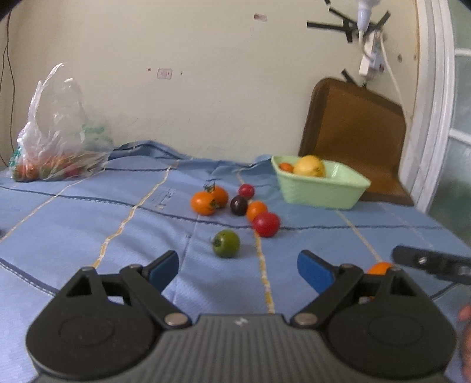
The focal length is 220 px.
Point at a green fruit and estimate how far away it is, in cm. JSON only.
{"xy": [226, 242], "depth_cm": 20.0}
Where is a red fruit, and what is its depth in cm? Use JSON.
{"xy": [265, 224], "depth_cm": 24.2}
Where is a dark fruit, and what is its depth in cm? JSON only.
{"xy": [239, 205], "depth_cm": 28.8}
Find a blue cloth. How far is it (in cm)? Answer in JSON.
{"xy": [61, 224], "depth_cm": 19.8}
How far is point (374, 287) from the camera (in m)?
0.080
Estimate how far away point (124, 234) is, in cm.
21.0
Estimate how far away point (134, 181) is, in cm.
35.0
